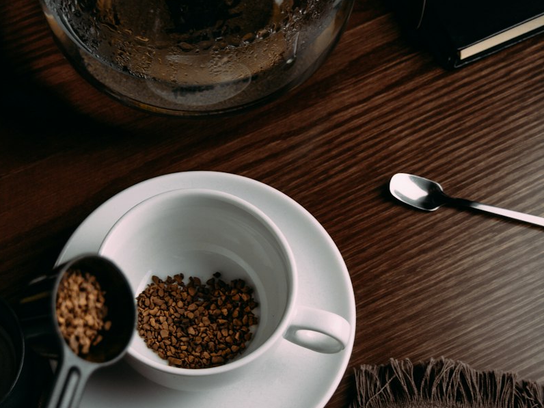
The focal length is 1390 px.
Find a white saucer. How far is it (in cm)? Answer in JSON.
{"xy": [252, 393], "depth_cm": 63.6}
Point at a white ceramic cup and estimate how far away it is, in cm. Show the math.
Position in the image: (228, 254)
Edges: (126, 213), (339, 350)
Apparent span = sqrt((339 - 126)^2 + (350 - 213)^2) = 253 px
Physical span ≈ 11.8 cm
Depth = focal length * physical span / apparent span = 1390 * 11.8 / 253 = 64.8 cm
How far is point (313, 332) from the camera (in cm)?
62.9
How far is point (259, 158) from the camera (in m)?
0.701
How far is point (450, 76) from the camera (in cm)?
72.4
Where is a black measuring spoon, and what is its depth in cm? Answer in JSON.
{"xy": [65, 368], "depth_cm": 56.0}
